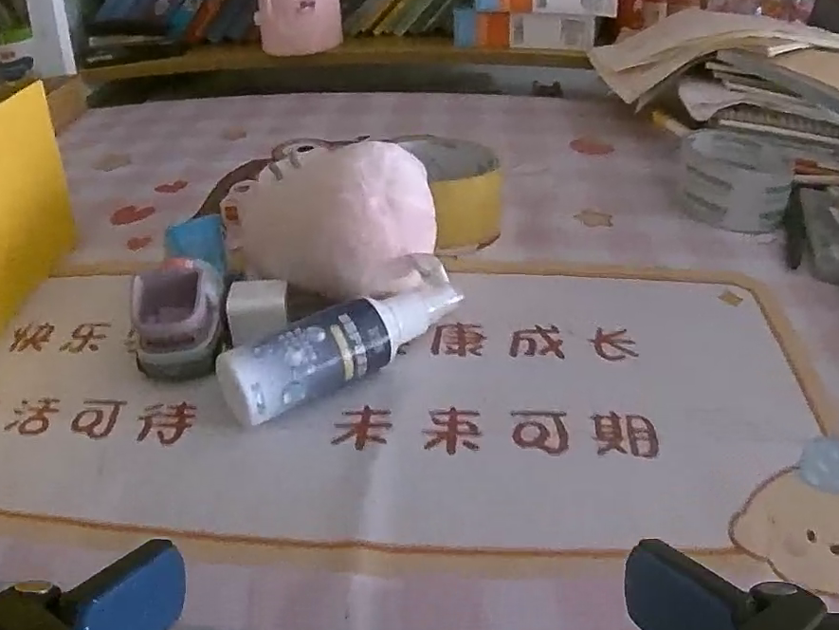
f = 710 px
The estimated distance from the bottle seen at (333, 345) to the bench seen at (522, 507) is 0.103 meters.
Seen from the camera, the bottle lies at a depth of 0.296 meters.
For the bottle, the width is 0.034 meters.
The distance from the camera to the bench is 0.260 meters.
